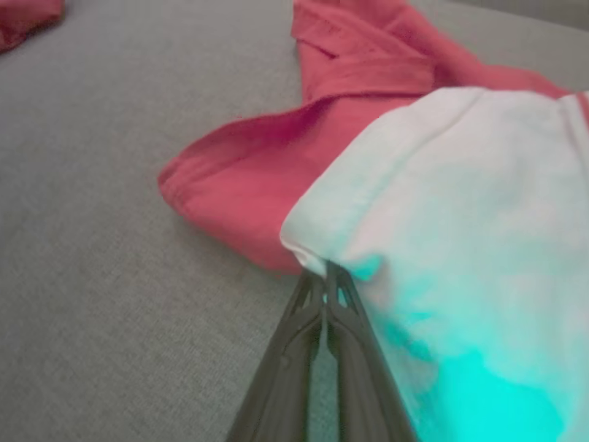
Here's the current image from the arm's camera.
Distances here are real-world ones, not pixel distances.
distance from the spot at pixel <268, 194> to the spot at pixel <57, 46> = 0.278 m
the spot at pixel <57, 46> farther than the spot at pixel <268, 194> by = 0.150 m
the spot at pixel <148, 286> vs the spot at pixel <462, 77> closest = the spot at pixel <148, 286>
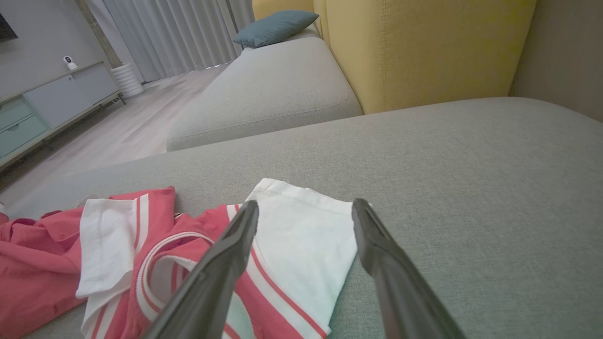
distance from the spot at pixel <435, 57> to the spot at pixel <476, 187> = 0.345 m
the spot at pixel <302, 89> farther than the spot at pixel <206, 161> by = 0.256 m
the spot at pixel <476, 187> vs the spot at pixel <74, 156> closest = the spot at pixel <476, 187>
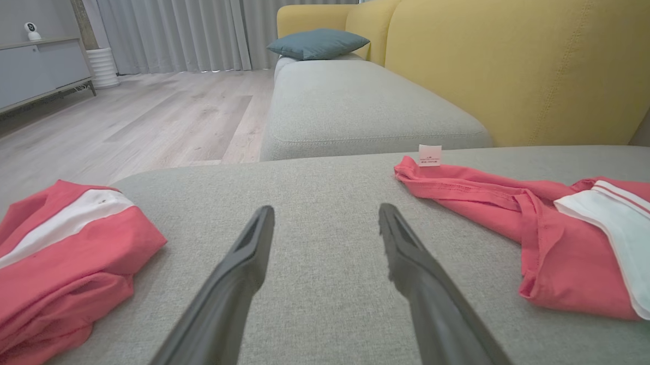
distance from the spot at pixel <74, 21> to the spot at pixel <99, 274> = 3.489 m
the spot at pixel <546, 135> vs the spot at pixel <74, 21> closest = the spot at pixel <546, 135>
